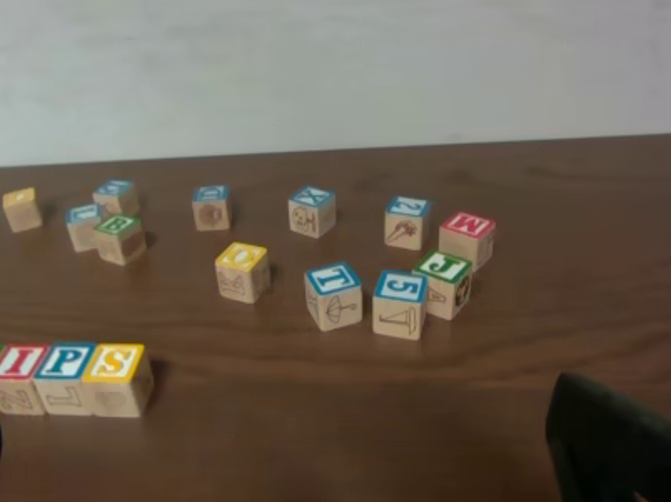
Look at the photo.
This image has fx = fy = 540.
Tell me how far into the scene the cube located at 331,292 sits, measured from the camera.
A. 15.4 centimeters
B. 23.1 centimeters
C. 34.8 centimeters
C.
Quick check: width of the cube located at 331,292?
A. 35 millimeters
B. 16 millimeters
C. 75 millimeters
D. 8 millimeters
A.
